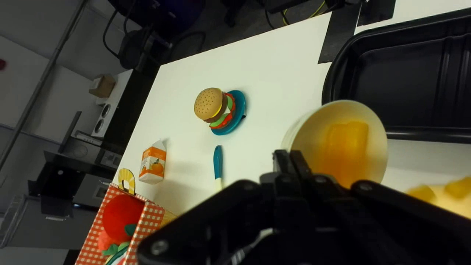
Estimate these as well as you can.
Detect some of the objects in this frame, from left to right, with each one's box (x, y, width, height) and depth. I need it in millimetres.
1. cardboard box: [75, 183, 101, 82], 444 mm
2. cardboard box: [89, 75, 27, 23], 2321 mm
3. red toy tomato: [102, 194, 42, 50], 476 mm
4. orange juice carton: [139, 139, 27, 45], 603 mm
5. toy hamburger: [194, 88, 42, 42], 495 mm
6. teal plate: [211, 90, 35, 45], 521 mm
7. teal handled utensil: [213, 145, 10, 46], 500 mm
8. black tray: [322, 8, 149, 136], 327 mm

